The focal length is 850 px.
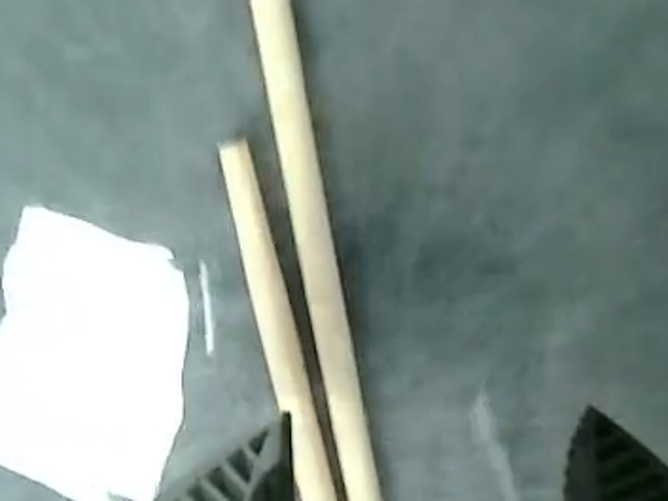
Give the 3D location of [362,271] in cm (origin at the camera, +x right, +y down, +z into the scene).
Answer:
(0.5, 0.3, 13.9)

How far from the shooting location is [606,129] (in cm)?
13.4

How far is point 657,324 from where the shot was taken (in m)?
0.140

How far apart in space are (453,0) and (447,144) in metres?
0.021

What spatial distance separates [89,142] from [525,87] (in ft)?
0.222

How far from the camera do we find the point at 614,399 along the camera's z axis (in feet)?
0.469

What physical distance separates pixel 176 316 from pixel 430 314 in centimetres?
4.2

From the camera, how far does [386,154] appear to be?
135 mm

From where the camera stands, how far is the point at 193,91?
133mm

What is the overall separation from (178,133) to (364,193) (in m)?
0.030

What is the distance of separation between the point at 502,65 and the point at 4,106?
76mm

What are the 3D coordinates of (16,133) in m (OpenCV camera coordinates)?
(-0.049, -0.018, 0.135)

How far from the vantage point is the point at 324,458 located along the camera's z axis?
5.70 inches

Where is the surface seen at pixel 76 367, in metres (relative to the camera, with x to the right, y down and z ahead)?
(-0.043, 0.020, 0.143)

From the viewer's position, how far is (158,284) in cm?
14.0

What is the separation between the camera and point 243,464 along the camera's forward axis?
11.4 cm

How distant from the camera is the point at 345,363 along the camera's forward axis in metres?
0.141
